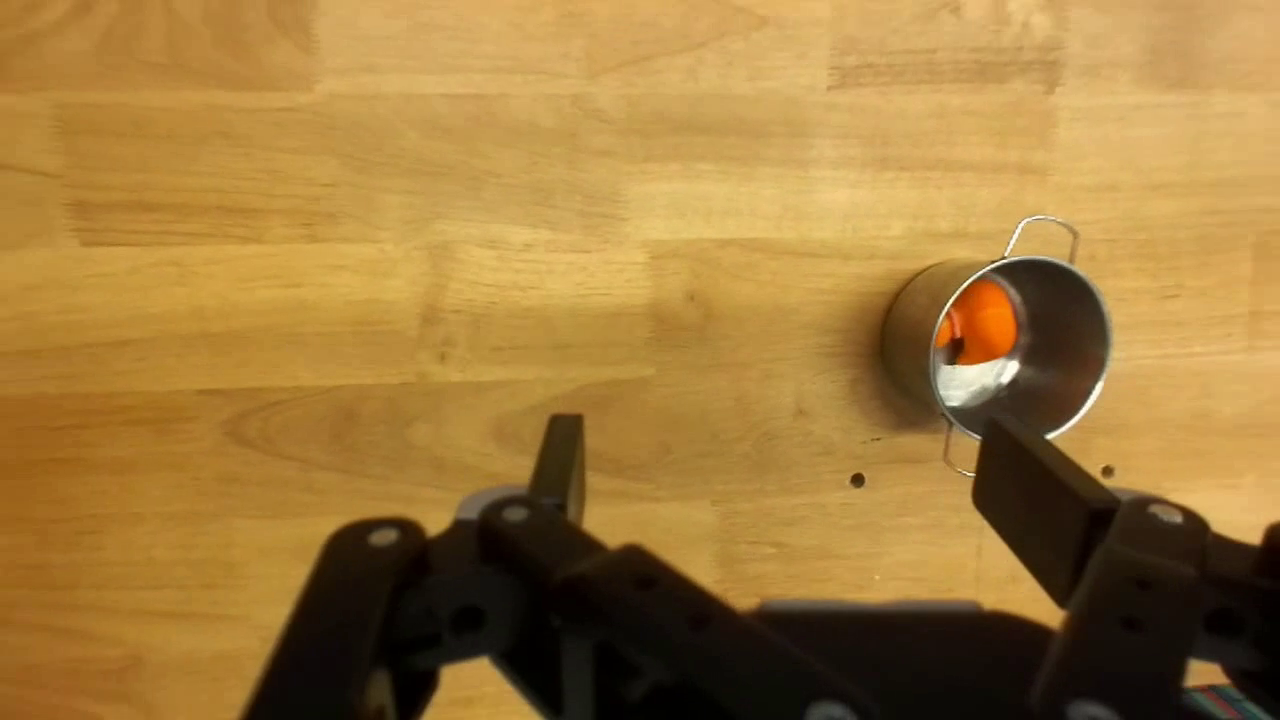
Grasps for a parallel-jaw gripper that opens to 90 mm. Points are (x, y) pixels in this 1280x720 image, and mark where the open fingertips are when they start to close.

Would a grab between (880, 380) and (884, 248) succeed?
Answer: No

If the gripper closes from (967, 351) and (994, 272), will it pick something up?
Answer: No

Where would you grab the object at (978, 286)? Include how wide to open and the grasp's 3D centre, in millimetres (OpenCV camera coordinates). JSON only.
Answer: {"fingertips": [[957, 386], [1004, 236]], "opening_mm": 88, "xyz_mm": [192, -29, 416]}

